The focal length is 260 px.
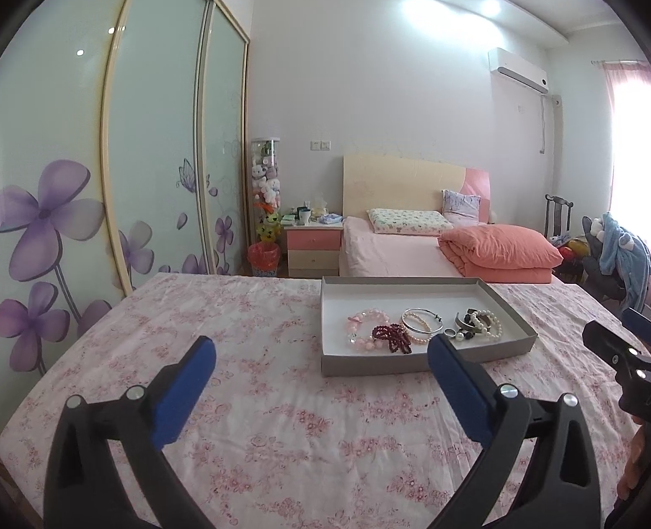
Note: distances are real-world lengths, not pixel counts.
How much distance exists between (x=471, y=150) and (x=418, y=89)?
780mm

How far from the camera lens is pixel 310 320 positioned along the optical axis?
0.390m

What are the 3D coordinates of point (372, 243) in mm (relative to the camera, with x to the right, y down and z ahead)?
(303, -136, 1651)

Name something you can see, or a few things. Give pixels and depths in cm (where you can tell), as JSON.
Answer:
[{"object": "pink bead bracelet", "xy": [359, 329]}, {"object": "shallow grey tray", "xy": [424, 364]}, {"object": "dark red bead bracelet", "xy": [392, 335]}, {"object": "pearl strand", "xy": [422, 323]}, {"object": "floral cloth", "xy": [281, 420], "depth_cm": 22.1}, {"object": "sliding wardrobe", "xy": [155, 140], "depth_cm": 89.1}]

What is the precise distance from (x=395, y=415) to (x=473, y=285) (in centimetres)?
34.7

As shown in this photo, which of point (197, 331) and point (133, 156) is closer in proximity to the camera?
point (197, 331)

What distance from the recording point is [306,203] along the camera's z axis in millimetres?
2269

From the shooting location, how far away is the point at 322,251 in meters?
2.063

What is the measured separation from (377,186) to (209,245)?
1.450 metres

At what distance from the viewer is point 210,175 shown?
1.480m

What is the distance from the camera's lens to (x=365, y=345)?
12.63 inches

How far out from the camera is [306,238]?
2.028 m

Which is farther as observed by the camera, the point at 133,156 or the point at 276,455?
the point at 133,156

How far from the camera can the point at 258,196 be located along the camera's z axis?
2062 mm

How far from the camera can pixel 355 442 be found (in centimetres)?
19.9

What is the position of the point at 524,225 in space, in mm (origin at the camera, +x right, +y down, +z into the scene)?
(2311, -458, 2304)

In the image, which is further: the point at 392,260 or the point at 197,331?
the point at 392,260

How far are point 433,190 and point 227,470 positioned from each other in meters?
2.404
